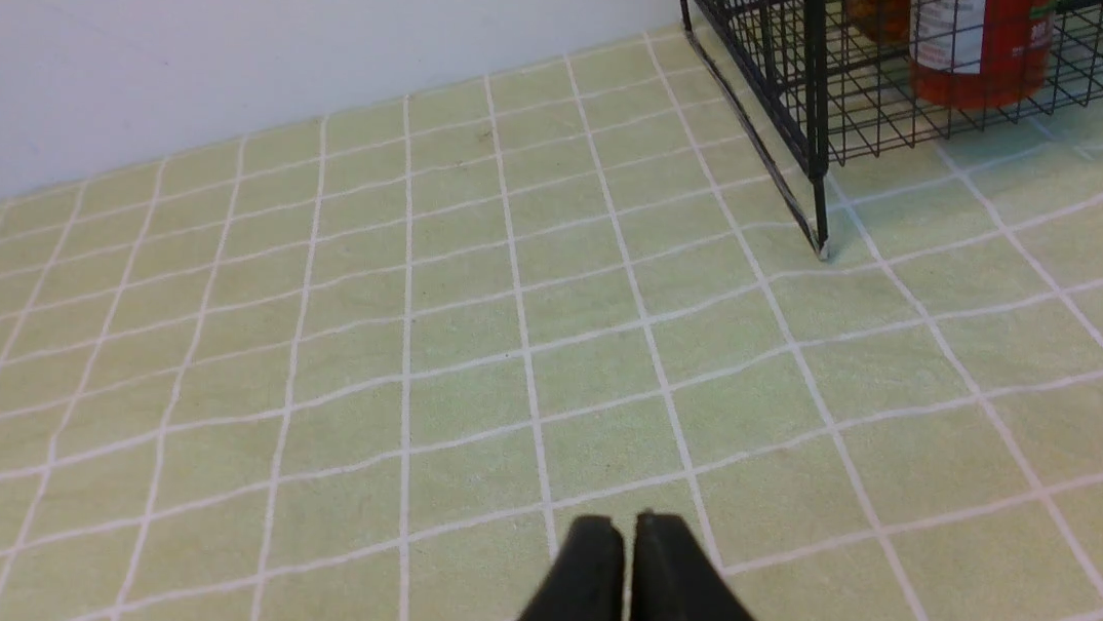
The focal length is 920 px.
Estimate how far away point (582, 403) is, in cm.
33.6
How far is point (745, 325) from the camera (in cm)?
34.9
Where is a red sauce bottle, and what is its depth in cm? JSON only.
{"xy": [983, 10], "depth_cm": 33.7}
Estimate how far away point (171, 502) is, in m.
0.34
